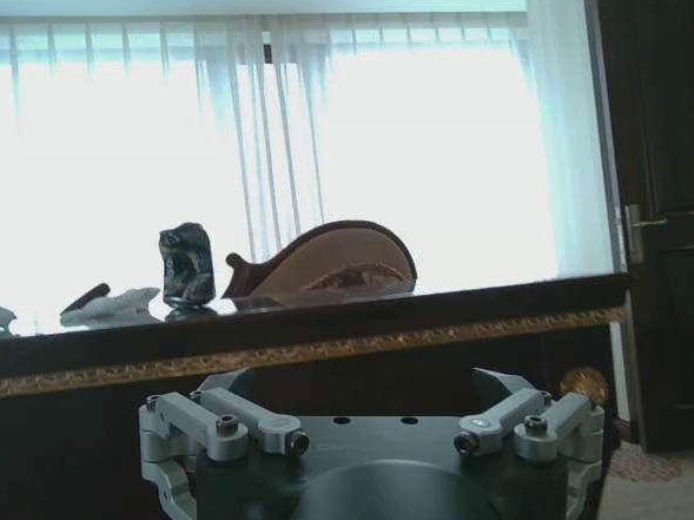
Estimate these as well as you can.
Question: From the camera, how far is the point at (648, 298)? Report lengths in feet.
Answer: 5.9 ft.

Question: From the camera, how far is the point at (14, 80)? Report lengths in feet.
Answer: 8.0 ft.

Question: From the camera, how far is the point at (79, 258)? Report lengths in feet.
Answer: 8.0 ft.

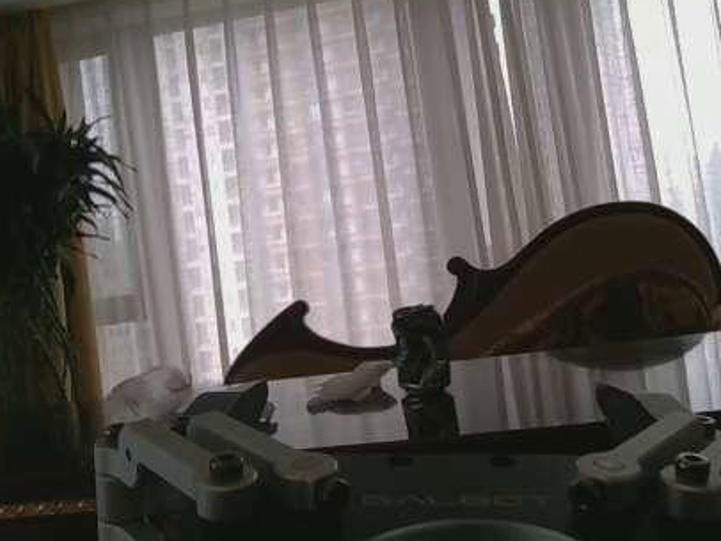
Question: From the camera, how far is the point at (107, 305)? Report lengths in feet.
Answer: 10.6 ft.

Question: From the camera, how far is the point at (396, 284)? Report lengths in feet.
Answer: 9.5 ft.

Question: From the camera, how far is the point at (435, 132)? Report lengths in feet.
Answer: 9.4 ft.

